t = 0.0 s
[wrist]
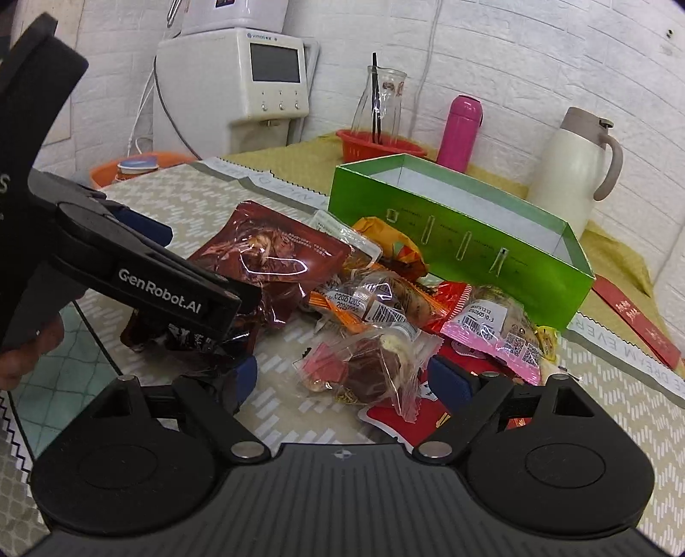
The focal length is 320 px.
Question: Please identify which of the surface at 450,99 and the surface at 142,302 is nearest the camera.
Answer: The surface at 142,302.

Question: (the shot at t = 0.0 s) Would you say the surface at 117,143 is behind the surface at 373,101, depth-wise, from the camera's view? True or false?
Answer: True.

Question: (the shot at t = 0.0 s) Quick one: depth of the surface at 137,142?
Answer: 81.9 cm.

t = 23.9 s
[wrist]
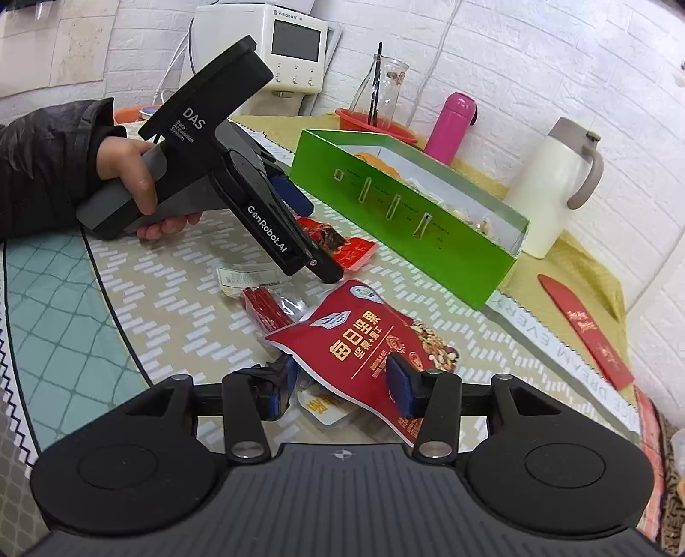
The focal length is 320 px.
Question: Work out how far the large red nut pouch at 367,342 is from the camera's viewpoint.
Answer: 17.3 cm.

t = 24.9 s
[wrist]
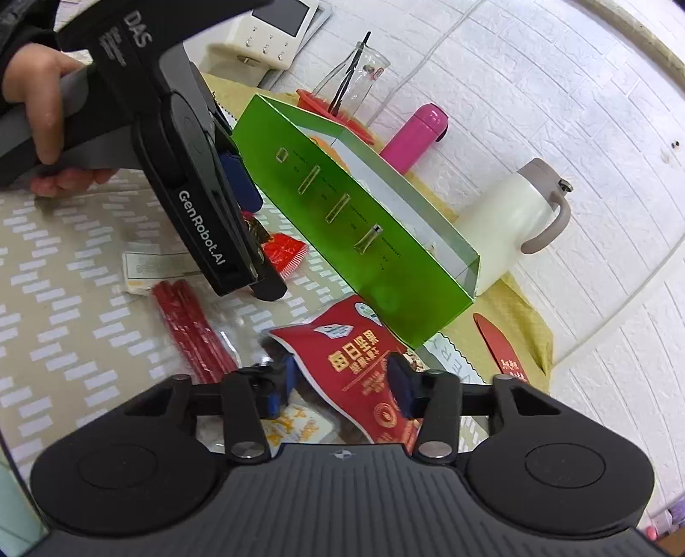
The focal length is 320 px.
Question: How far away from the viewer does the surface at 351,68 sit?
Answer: 50.2 cm.

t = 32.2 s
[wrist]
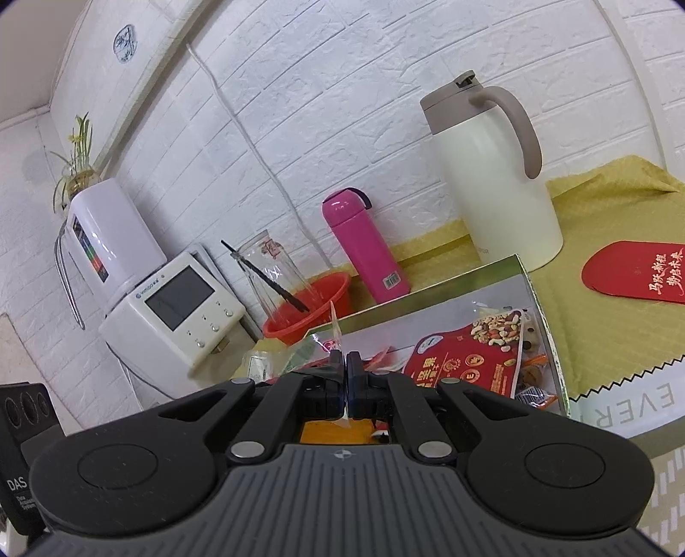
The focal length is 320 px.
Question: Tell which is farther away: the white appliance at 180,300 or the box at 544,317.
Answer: The white appliance.

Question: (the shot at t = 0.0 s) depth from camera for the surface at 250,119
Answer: 61.2 cm.

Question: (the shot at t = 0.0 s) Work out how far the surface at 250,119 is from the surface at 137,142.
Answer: 53.3 cm.

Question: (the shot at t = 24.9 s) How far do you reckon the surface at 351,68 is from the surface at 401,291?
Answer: 47.3 cm.

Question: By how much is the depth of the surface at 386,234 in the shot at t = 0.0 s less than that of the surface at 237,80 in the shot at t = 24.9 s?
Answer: 39.7 cm.

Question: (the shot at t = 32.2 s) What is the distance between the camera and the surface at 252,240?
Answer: 50.2 cm.

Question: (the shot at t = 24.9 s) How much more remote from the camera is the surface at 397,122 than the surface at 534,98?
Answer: 14.4 cm.

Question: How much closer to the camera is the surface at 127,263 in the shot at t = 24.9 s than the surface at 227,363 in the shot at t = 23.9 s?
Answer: 3.2 cm.

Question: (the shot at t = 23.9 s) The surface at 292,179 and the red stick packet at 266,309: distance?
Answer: 23.6 cm.

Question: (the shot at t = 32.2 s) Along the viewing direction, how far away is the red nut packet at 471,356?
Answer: 22.6 cm.

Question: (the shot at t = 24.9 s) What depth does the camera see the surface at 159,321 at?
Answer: 13.7 cm.

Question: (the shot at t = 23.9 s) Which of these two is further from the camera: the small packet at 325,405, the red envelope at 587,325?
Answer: The red envelope.

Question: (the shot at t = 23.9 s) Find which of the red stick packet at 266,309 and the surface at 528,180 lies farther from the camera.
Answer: The surface at 528,180.

